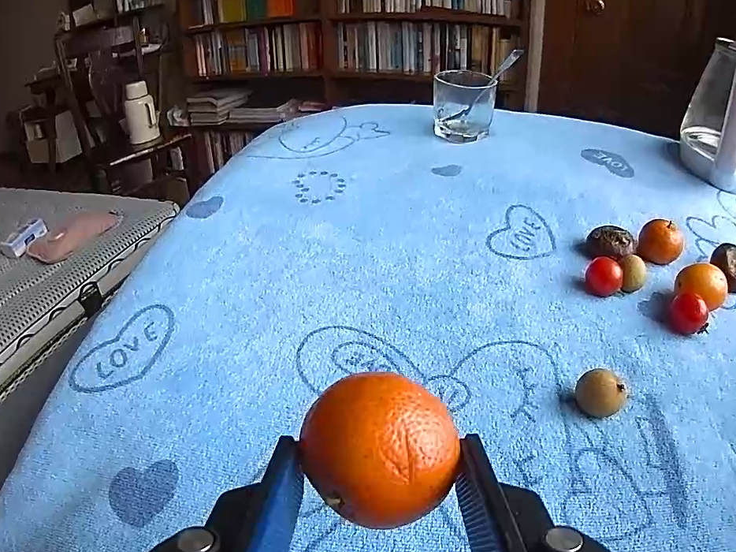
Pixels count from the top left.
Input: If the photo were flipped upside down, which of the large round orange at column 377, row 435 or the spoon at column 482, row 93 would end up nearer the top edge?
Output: The large round orange
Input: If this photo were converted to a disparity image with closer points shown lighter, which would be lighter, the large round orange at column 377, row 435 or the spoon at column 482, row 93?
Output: The large round orange
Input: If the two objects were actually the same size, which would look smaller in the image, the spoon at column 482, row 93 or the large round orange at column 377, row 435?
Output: The spoon
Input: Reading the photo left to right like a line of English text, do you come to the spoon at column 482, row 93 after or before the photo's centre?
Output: After
